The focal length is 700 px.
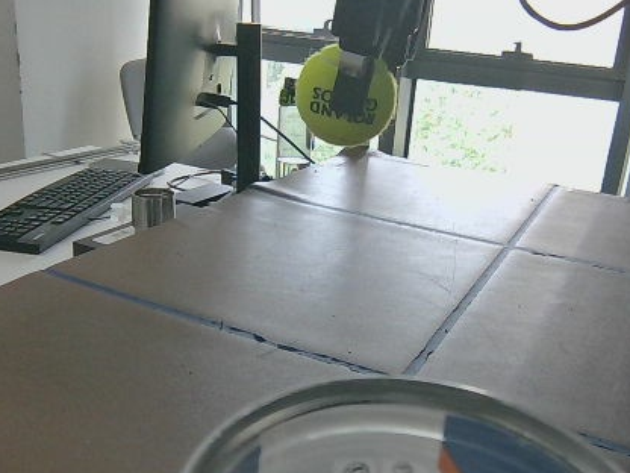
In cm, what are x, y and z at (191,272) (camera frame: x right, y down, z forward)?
(-13.3, 3.8, 76.2)

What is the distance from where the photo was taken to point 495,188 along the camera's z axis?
47.20 inches

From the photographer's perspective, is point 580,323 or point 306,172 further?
point 306,172

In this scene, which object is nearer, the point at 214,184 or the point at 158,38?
the point at 158,38

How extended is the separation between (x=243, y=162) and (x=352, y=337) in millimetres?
605

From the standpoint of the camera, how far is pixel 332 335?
638mm

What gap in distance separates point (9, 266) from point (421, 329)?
61.7cm

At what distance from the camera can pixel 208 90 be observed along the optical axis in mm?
1193

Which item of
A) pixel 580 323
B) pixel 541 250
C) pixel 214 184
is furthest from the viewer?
pixel 214 184

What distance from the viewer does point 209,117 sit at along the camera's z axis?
1.230m

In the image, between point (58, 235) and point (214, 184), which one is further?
point (214, 184)

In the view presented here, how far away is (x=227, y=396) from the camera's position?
0.532 metres

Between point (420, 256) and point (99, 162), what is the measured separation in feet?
3.029

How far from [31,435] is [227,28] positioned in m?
0.916

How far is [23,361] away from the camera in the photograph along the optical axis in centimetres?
56.2

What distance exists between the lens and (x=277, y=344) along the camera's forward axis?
0.616 m

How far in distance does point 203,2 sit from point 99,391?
75.1 cm

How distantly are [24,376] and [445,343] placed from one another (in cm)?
35.5

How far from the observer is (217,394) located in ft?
1.749

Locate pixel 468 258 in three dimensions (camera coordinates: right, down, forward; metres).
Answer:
(0.189, 0.027, 0.861)

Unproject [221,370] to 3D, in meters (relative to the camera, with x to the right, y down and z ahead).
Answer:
(-0.075, 0.108, 0.568)

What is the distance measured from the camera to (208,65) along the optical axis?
3.847 feet

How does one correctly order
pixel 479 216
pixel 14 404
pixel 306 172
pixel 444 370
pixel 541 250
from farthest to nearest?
pixel 306 172 > pixel 479 216 > pixel 541 250 > pixel 444 370 > pixel 14 404
